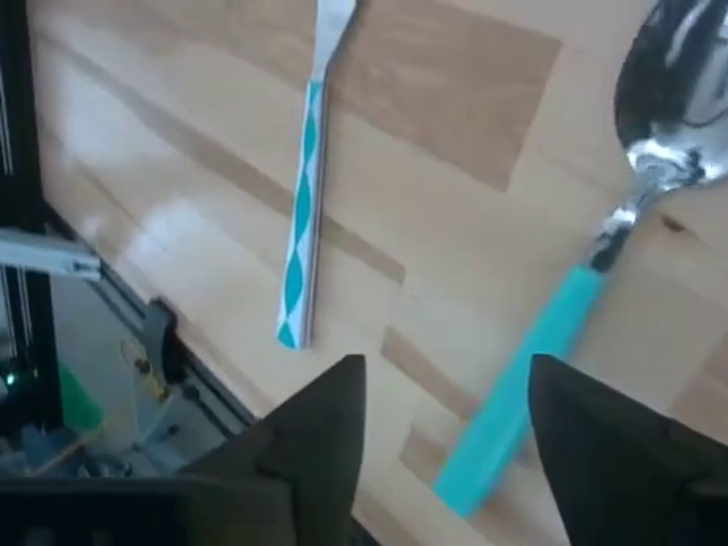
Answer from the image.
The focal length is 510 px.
**Which way is the spoon at (x=713, y=83) from the fingertips, left or right, and how far (inches)? Reply in plain English.**
I need to move sideways to line up with the spoon at (x=713, y=83), and the move is 2.3 inches to the right.

**To get the spoon at (x=713, y=83) straight ahead of the gripper, up or down in its camera view? Reply in plain English.**
As shown by the wrist cam, the gripper reaches the spoon at (x=713, y=83) in aim by moving up.

**What's the depth to the spoon at (x=713, y=83) (inches)? Reply in plain English.**
In this image, the depth of the spoon at (x=713, y=83) is roughly 4.4 inches.

